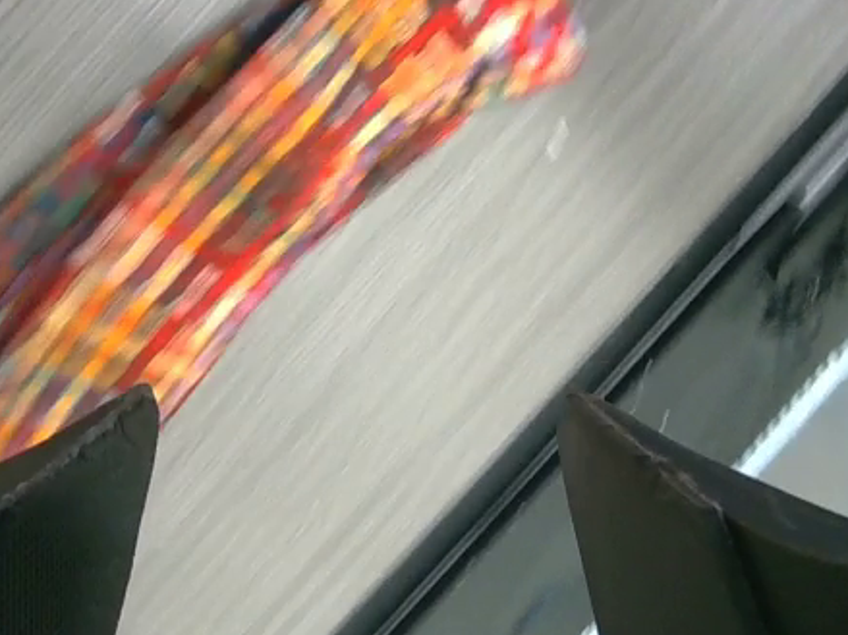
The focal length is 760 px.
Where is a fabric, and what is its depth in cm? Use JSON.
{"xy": [113, 280], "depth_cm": 24.2}
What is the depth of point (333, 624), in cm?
35.8
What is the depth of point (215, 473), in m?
0.30
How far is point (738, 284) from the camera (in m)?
0.39
